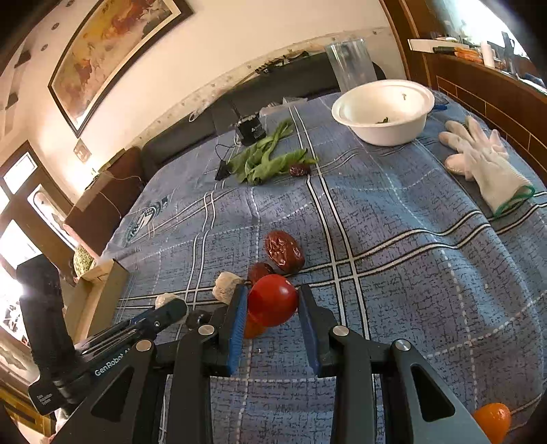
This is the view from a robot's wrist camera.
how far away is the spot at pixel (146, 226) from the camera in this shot 0.376 metres
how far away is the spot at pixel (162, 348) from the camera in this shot 0.067 metres
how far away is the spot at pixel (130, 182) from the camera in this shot 1.461 metres
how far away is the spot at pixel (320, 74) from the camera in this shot 0.902 metres
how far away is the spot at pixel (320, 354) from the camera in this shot 0.065 metres
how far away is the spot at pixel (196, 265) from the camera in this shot 0.235 metres
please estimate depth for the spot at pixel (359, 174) 0.202 metres
